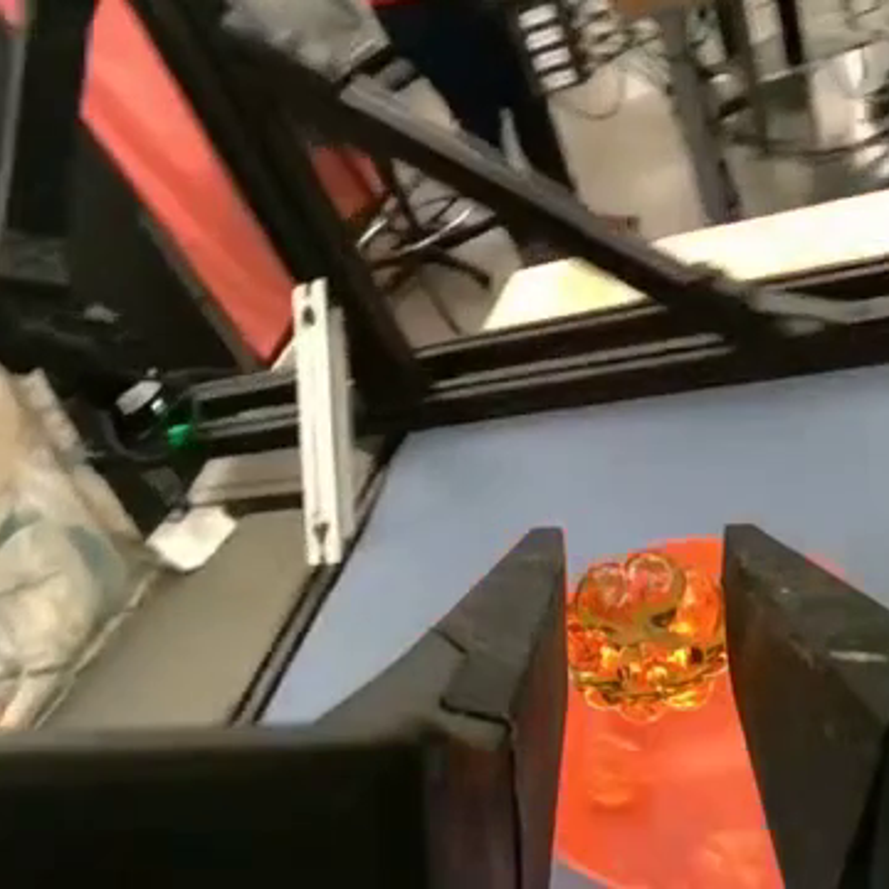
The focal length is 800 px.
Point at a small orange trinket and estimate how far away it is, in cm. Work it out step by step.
Pixel: (640, 633)
Edge pixels: (646, 551), (646, 719)
Size in the image = 719 - 551 = 168 px
True size ≈ 2.3 cm
Distance from the camera = focal length · true size / size in the image = 800 · 2.3 / 168 = 11.0 cm
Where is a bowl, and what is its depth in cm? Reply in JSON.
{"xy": [621, 788], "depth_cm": 25.8}
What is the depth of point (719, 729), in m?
0.27
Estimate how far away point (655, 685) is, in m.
0.10
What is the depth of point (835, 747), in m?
0.07
